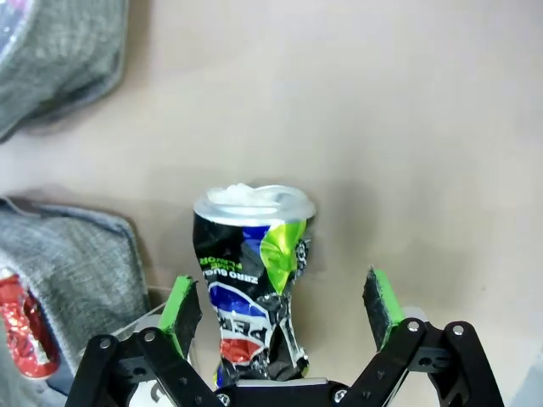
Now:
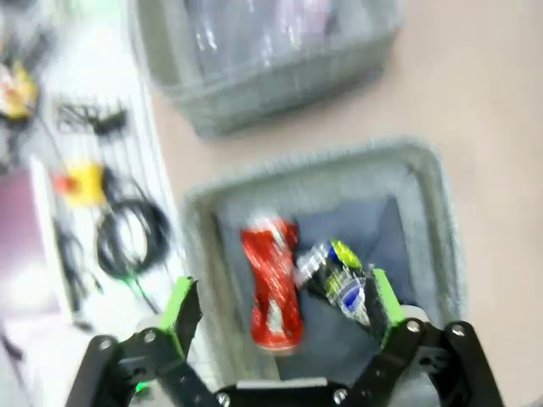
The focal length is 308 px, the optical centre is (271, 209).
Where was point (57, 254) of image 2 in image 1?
out of view
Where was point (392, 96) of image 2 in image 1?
[125, 113]
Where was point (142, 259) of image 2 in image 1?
out of view
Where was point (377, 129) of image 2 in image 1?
[96, 164]
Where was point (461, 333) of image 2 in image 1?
on the gripper
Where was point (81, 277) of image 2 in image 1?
out of view
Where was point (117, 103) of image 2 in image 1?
out of view
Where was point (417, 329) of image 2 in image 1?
on the gripper
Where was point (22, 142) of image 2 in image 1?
out of view
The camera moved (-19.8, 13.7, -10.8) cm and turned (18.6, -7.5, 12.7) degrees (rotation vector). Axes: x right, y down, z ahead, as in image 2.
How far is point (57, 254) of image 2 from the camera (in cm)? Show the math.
In image 1: out of view, so can't triangulate
Depth: about 52.3 cm
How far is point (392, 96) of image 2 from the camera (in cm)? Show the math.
In image 1: (125, 113)
Lens distortion: too large to triangulate
Depth: about 29.4 cm
